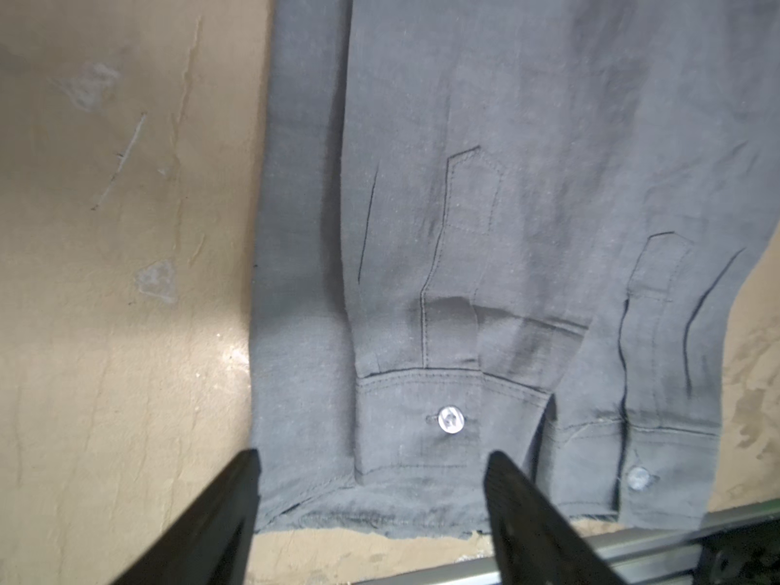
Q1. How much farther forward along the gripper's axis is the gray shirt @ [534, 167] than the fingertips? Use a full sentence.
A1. The axial distance from the jaws to the gray shirt @ [534, 167] is 0.090 metres.

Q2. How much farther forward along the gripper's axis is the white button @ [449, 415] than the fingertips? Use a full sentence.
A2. The axial distance from the jaws to the white button @ [449, 415] is 0.049 metres.

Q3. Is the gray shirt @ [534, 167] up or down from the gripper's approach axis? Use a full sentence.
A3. For pointing at the gray shirt @ [534, 167], the required vertical shift in the gripper's own frame is up.

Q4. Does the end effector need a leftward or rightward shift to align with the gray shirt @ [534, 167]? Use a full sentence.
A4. With respect to the fingers, the gray shirt @ [534, 167] is located on the right.

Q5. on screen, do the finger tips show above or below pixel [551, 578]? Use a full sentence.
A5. The finger tips appear above pixel [551, 578] in the photo.

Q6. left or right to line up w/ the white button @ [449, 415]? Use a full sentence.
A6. In the photo, the white button @ [449, 415] is found to the right of the gripper.

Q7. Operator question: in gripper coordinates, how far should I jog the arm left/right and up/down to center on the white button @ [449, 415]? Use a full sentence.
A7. In the gripper's own frame, pointing the fingers straight at the white button @ [449, 415] calls for a shift of 0.038 metres right and 0.032 metres down.

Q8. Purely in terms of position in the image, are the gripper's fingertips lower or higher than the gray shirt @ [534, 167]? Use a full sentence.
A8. In the image, the gripper's fingertips appear lower than the gray shirt @ [534, 167].

